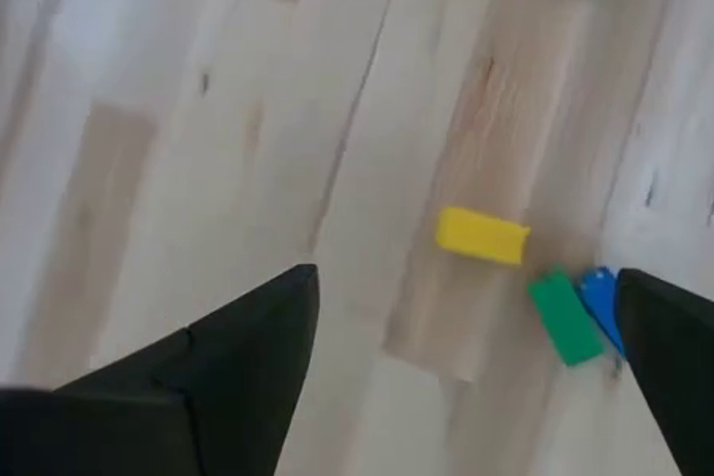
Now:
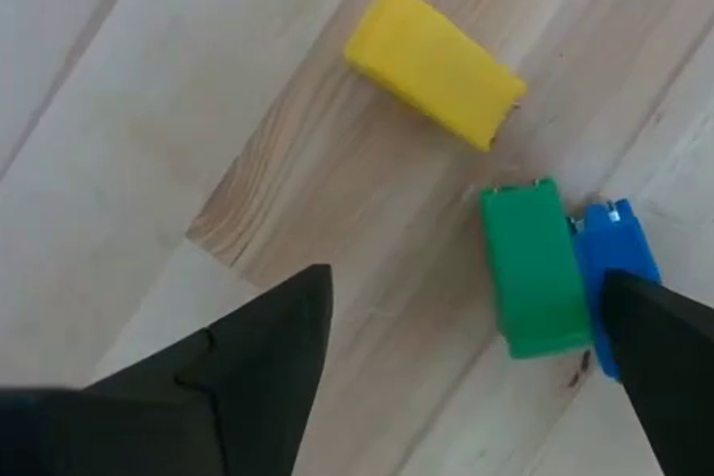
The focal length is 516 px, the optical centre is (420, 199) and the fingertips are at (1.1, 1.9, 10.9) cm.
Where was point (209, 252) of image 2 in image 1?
[397, 355]
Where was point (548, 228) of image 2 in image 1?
[566, 299]
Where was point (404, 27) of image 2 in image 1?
[459, 225]
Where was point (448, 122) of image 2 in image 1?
[496, 259]
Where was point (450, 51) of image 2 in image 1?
[486, 227]
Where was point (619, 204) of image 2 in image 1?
[602, 269]
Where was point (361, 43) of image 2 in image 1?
[442, 240]
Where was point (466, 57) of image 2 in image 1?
[494, 227]
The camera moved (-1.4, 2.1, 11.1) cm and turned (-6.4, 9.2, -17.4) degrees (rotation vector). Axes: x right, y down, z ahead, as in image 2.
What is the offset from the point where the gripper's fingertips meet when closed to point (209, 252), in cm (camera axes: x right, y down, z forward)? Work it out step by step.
Same point in image 1: (397, 355)
Lens distortion: small
With the camera's turn undone = (397, 355) rotated by (6.4, -9.2, 17.4) degrees = (278, 272)
Shift in x = 278 - 209 = 69 px
Pixels from centre = 278 - 420 = -142 px
Depth = (focal length * move right - pixels from centre * move ahead) / shift = (516 * (-1.4) - (-142) * 11.1) / 69 = (-722.4 - (-1576.2)) / 69 = 853.8 / 69 = 12.4 cm
Right of the camera = (x - centre x) * depth / focal length = (209 - 420) * 12.4 / 516 = -5.1 cm
Down from the camera = (y - centre y) * depth / focal length = (252 - 199) * 12.4 / 516 = 1.3 cm
Offset = (right, down, depth) - fingertips = (-5.1, 1.3, 12.4) - (1.1, 1.9, 10.9) = (-6.2, -0.6, 1.5) cm
Would closing now pinch that exact spot? no
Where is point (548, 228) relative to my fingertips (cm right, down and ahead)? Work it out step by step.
Same point in image 1: (566, 299)
Lens distortion: small
With the camera's turn undone = (566, 299) rotated by (6.4, -9.2, 17.4) degrees = (453, 264)
Shift in x = 453 - 548 = -95 px
Pixels from centre = 453 - 420 = 33 px
Depth = (focal length * move right - pixels from centre * move ahead) / shift = (516 * (-1.4) - 33 * 11.1) / (-95) = (-722.4 - 366.3) / (-95) = -1088.7 / (-95) = 11.5 cm
Right of the camera = (x - centre x) * depth / focal length = (548 - 420) * 11.5 / 516 = 2.9 cm
Down from the camera = (y - centre y) * depth / focal length = (228 - 199) * 11.5 / 516 = 0.6 cm
Offset = (right, down, depth) - fingertips = (2.9, 0.6, 11.5) - (1.1, 1.9, 10.9) = (1.8, -1.3, 0.6) cm
Would closing now pinch that exact spot? maybe
